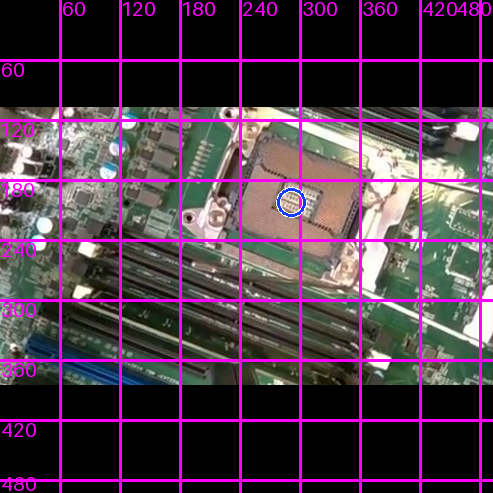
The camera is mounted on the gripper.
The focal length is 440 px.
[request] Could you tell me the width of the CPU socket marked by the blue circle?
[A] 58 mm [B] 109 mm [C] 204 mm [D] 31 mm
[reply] A
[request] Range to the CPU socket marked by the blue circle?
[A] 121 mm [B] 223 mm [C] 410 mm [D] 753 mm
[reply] B
